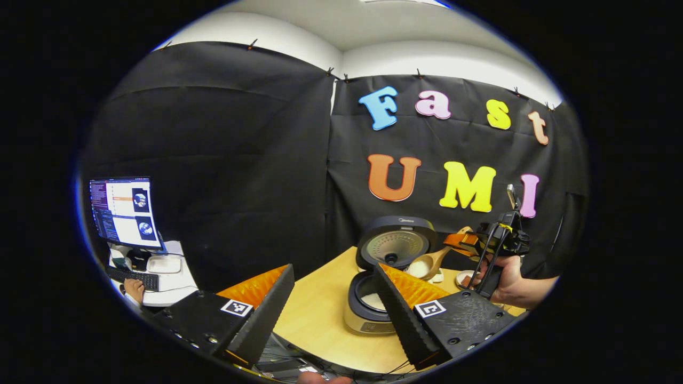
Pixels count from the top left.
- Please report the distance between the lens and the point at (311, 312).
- 15.6 in
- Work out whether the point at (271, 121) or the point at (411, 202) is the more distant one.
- the point at (411, 202)
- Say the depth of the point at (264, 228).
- 31.8 in
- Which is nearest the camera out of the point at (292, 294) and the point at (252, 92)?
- the point at (292, 294)
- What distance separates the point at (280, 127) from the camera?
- 31.2 in
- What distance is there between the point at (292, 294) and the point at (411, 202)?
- 30.9 in
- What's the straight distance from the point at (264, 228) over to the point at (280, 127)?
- 23.8 in
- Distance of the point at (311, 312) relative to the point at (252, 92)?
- 42.0 in
